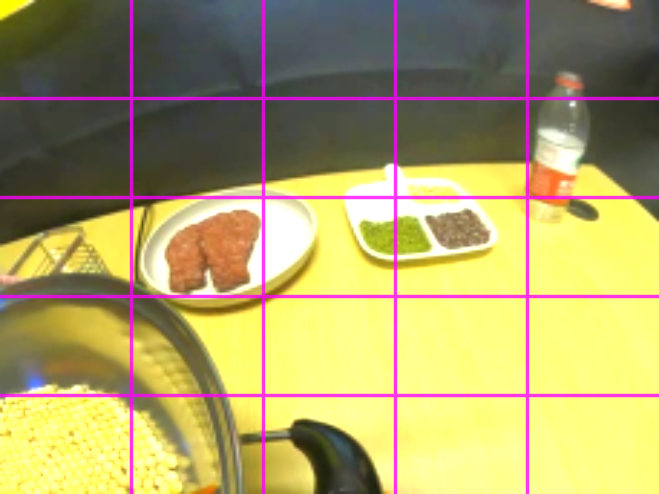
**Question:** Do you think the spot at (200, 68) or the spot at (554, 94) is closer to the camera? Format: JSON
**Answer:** {"answer": "spot at (554, 94)"}

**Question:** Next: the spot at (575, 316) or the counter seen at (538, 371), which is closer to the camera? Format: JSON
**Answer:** {"answer": "counter seen at (538, 371)"}

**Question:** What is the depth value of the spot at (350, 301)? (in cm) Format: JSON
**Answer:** {"answer_cm": 37.6}

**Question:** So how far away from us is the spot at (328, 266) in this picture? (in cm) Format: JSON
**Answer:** {"answer_cm": 42.3}

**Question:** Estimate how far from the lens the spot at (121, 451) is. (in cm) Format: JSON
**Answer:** {"answer_cm": 15.0}

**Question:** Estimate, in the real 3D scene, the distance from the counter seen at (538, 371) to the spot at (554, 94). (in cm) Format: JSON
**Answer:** {"answer_cm": 34.1}

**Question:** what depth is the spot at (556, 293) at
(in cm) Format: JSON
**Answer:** {"answer_cm": 36.3}

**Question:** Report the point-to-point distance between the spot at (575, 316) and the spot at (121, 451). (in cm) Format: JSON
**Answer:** {"answer_cm": 39.7}

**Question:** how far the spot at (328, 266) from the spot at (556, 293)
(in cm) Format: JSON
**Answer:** {"answer_cm": 24.7}

